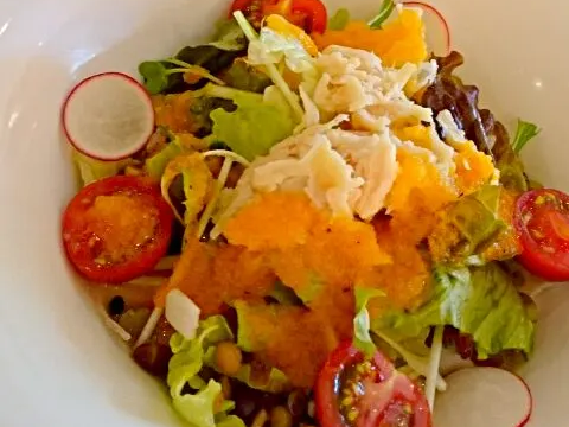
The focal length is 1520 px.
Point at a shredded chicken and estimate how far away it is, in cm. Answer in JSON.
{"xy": [351, 134], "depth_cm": 38.8}
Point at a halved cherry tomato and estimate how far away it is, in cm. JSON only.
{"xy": [370, 408], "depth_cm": 36.2}
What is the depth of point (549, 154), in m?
0.43
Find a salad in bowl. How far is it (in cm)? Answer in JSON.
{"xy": [321, 231], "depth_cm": 37.2}
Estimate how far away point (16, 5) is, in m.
0.38
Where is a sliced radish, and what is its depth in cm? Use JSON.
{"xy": [480, 407], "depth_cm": 37.3}
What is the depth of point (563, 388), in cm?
37.5
